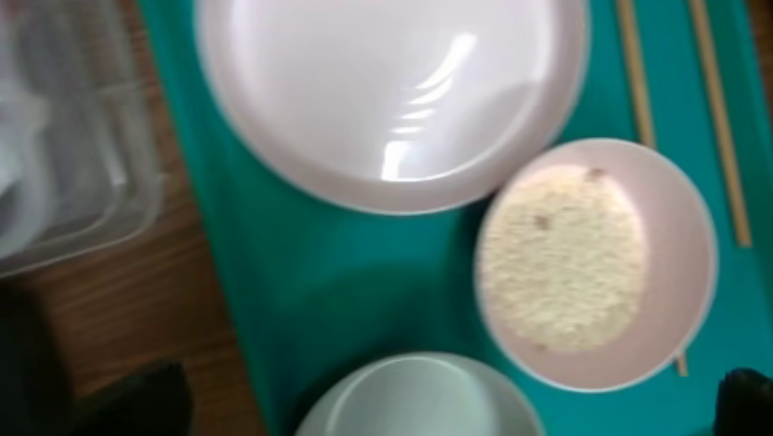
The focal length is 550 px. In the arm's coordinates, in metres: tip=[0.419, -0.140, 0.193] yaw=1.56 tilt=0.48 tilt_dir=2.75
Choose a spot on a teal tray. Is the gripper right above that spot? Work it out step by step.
Teal tray: pixel (346, 280)
Going straight down, the gripper lands at: (381, 254)
Error right in the image ≈ -0.018 m
Error up in the image ≈ -0.014 m
Image right, in the arm's axes = (cos(yaw), sin(yaw)) = (cos(1.56), sin(1.56)) = (0.011, 1.000)
Image up, in the arm's axes = (-sin(yaw), cos(yaw)) = (-1.000, 0.011)
Move = error right * image right + error up * image up = -0.018 * (0.011, 1.000) + (-0.014) * (-1.000, 0.011) = (0.014, -0.018) m
Target = tip + move = (0.419, -0.140) + (0.014, -0.018) = (0.433, -0.158) m
Length of the move = sqrt(0.014^2 + (-0.018)^2) = 0.023 m
Lined up (within 0.02 m)? 0.023 >= 0.02, so no
